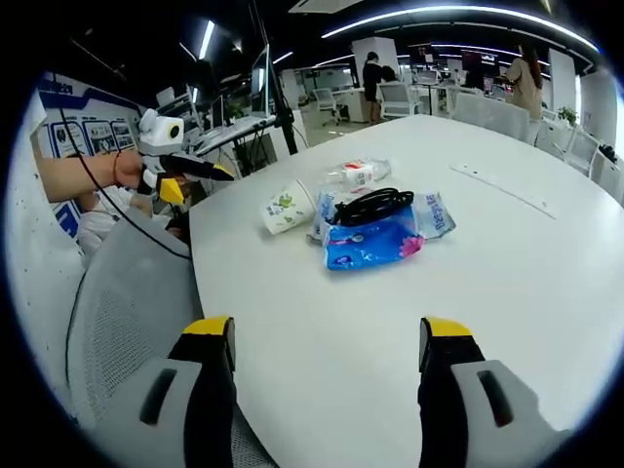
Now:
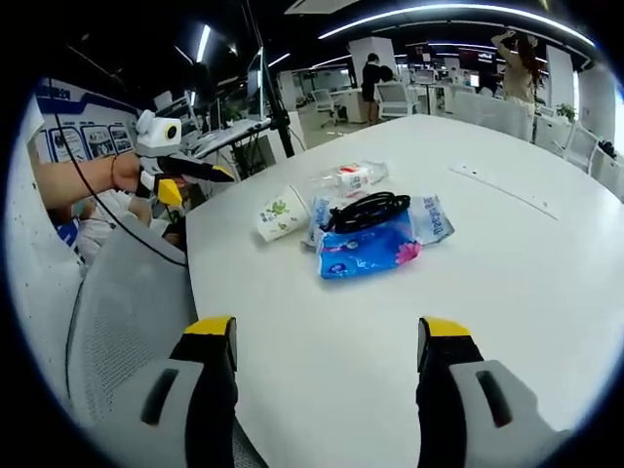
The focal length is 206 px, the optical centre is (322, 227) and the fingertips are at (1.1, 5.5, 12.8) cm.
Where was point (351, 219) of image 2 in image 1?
[356, 214]
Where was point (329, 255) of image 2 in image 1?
[335, 248]
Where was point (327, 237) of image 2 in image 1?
[333, 230]
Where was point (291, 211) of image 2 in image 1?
[297, 204]
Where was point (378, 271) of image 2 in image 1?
[383, 263]
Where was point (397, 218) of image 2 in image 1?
[400, 212]
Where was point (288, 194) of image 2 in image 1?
[294, 188]
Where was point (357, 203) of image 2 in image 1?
[362, 198]
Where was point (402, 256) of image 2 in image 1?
[405, 250]
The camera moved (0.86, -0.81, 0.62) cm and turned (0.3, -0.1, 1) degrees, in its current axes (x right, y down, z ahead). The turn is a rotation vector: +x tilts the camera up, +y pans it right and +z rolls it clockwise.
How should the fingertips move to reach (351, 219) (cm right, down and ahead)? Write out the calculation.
Match in image 1: (356, 214)
Lens distortion: small
With the camera's turn undone = (356, 214) rotated by (-0.3, 0.1, -1) degrees = (356, 214)
Parallax in x = 356 - 351 = 5 px, too small to triangulate
Depth by eye: about 26.9 cm
Right of the camera = (x - centre x) * depth / focal length = (351 - 322) * 26.9 / 206 = 3.8 cm
Down from the camera = (y - centre y) * depth / focal length = (219 - 227) * 26.9 / 206 = -1.0 cm
From the fingertips = (right, down, depth) - fingertips = (3.8, -1.0, 26.9) - (1.1, 5.5, 12.8) = (2.7, -6.5, 14.1) cm
Between the fingers? no
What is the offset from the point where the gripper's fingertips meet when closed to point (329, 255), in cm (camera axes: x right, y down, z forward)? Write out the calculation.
Match in image 1: (335, 248)
Lens distortion: small
With the camera's turn undone = (335, 248) rotated by (-0.3, 0.1, -1) degrees = (336, 249)
Parallax in x = 336 - 329 = 7 px, too small to triangulate
Depth by eye: about 26.1 cm
Right of the camera = (x - centre x) * depth / focal length = (329 - 322) * 26.1 / 206 = 0.9 cm
Down from the camera = (y - centre y) * depth / focal length = (255 - 227) * 26.1 / 206 = 3.5 cm
From the fingertips = (right, down, depth) - fingertips = (0.9, 3.5, 26.1) - (1.1, 5.5, 12.8) = (-0.2, -2.0, 13.3) cm
Between the fingers? no
